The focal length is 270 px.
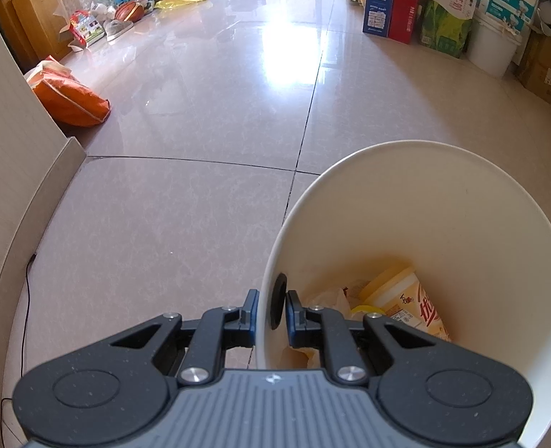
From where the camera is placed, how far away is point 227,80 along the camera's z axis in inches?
26.17

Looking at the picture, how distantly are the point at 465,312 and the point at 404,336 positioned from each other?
24.7 centimetres

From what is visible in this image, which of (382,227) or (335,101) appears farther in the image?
(335,101)

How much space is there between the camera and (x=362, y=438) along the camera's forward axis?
0.039 m

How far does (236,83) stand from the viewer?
651 millimetres

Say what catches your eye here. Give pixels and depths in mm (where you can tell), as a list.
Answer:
- glossy tiled floor [190,214]: 454 mm
- green package [444,27]
- thin black cable [29,296]
- blue carton [378,14]
- white bin [454,214]: 202 mm
- orange bag [70,100]: 489 mm

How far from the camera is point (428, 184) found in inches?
7.45

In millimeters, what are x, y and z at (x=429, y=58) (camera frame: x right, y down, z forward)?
(585, -639, 745)

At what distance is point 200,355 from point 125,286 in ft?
1.327

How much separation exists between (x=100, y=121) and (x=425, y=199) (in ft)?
2.687

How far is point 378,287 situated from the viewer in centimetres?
27.1

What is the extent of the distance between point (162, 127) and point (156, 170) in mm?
147

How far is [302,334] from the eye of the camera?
9.6 centimetres

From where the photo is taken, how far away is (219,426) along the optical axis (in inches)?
1.72

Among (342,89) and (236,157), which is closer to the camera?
(236,157)

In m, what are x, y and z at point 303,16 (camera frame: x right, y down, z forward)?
(0.130, -0.956, 0.945)

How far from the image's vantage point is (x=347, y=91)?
613 millimetres

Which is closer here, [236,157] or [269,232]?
[269,232]
